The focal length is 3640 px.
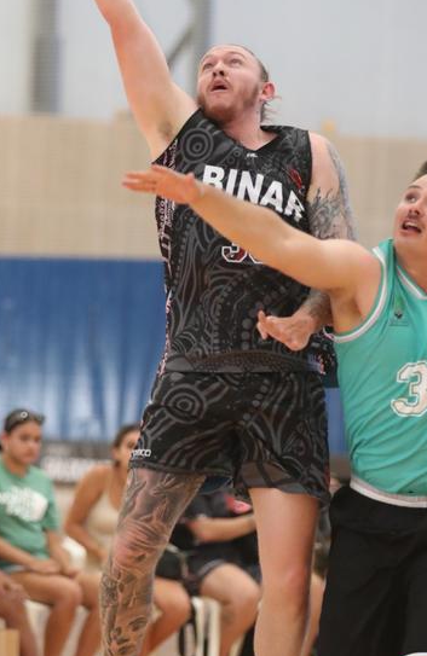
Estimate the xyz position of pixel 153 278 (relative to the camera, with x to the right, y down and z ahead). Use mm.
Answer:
(-530, -435, 31957)

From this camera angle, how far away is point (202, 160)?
33.6 feet

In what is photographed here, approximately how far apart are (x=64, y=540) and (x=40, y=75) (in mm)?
13441

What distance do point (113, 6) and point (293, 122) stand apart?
2436 centimetres

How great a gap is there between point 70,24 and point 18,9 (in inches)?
21.1

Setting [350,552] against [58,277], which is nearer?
[350,552]

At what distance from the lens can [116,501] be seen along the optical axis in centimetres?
2117

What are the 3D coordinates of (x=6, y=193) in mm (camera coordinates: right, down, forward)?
(-1953, -1267, 34411)

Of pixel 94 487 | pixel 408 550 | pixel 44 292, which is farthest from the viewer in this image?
pixel 44 292

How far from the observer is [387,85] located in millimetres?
34600

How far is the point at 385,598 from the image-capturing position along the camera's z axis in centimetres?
941

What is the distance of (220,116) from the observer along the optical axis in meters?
10.5

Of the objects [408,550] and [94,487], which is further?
[94,487]

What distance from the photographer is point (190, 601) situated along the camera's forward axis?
69.6 ft

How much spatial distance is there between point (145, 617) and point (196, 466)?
571 mm

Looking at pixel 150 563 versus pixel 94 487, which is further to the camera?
pixel 94 487

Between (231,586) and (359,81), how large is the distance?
1394 centimetres

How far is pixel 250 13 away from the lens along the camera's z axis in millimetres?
34506

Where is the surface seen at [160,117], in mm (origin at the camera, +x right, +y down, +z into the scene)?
(-152, -601, 10413)

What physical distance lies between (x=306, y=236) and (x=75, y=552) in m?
12.7

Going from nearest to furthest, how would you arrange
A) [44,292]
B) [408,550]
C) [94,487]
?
[408,550] < [94,487] < [44,292]

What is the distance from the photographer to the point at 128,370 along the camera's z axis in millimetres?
32306

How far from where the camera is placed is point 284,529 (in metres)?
9.97
